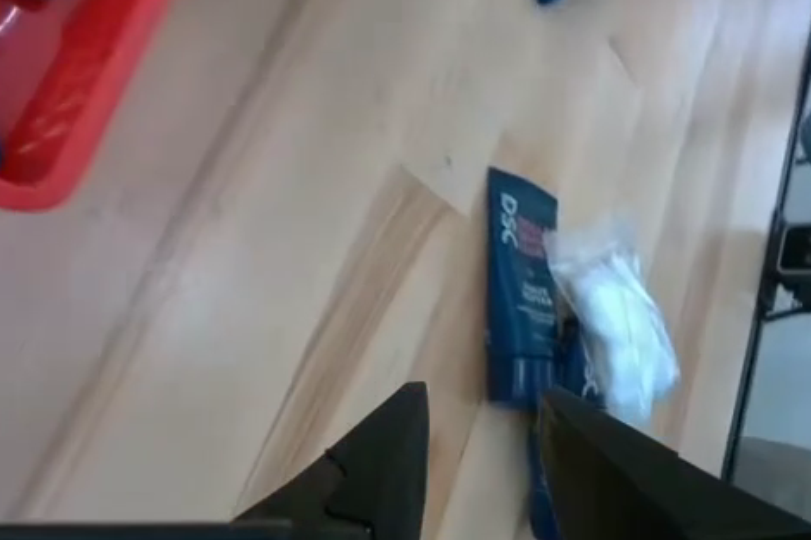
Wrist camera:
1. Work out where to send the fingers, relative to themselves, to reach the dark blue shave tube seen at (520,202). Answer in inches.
1.1 in to the right / 0.6 in up / 6.1 in forward
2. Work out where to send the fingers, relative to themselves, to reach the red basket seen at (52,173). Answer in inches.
3.3 in to the left / 1.7 in up / 0.5 in forward
